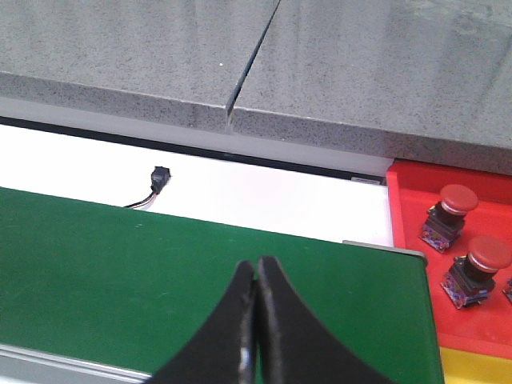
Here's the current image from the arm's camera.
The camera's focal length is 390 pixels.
Does the red button at column 459, row 198 appear on the left or right relative to the tool tip?
=> Going by the photo, right.
To get the tool pointing straight at the red tray at column 481, row 328, which way do I go and by how much (centimeters)?
=> Roughly 21.8 cm right and 19.9 cm down.
Straight-line distance, gripper fingertips to the small black plug at column 161, row 175 (centimeters)?
=> 41.8 cm.
Along the gripper's pointing direction, how far is the fingertip plane from the red tray at column 481, row 328 (centimeters)?
=> Something like 21.8 cm.
